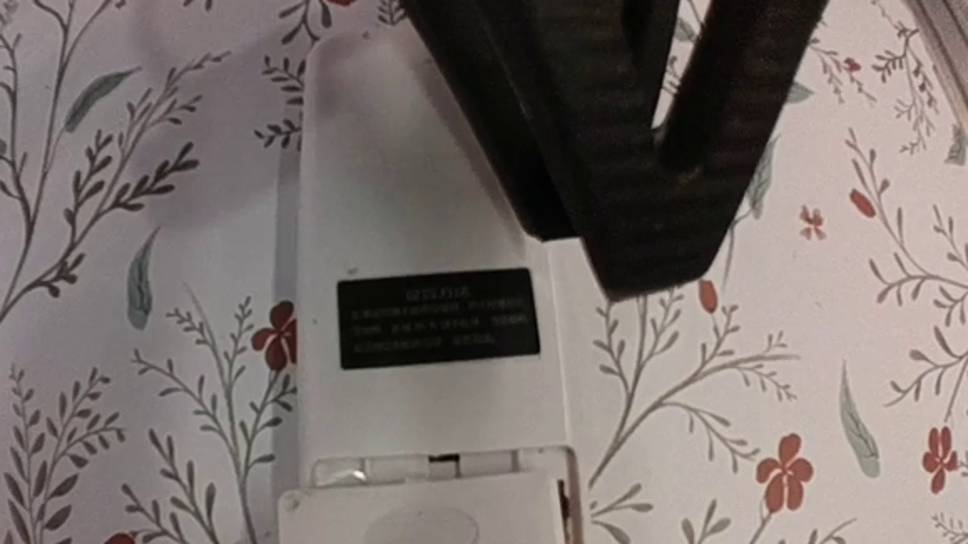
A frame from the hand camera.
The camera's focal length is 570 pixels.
Query: Ignore everything else; how wide is the black label at (463,313)? (in cm) Number only.
Result: 1.6
Query: Tell me the distance from the viewpoint to the black label at (463,313). (in cm) Number only.
Result: 10.5
Query: Need the black label at (463,313)'s length. (in cm) Number only.
Result: 3.6
